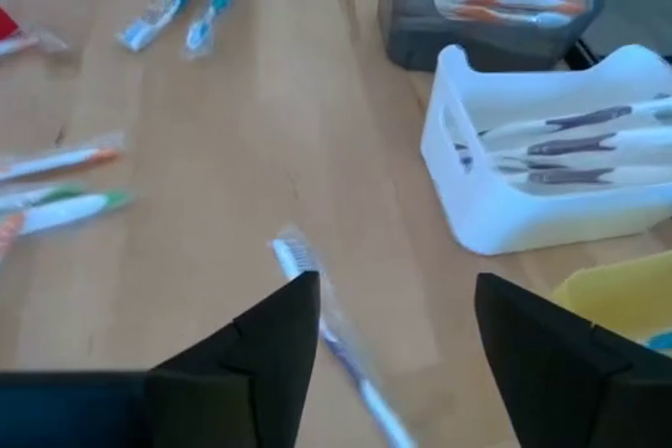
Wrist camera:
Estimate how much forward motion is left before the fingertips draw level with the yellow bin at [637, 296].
5.1in.
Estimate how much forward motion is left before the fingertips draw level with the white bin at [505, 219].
5.5in.
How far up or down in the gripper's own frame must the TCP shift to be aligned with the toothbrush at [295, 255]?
Down by 2.3in.
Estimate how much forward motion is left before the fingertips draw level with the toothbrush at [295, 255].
5.7in.
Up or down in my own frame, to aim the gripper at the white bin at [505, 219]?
Down.
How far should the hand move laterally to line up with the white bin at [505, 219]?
Right by 3.0in.
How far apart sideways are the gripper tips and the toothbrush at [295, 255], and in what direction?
Left by 2.2in.
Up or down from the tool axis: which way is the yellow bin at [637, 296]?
Down.
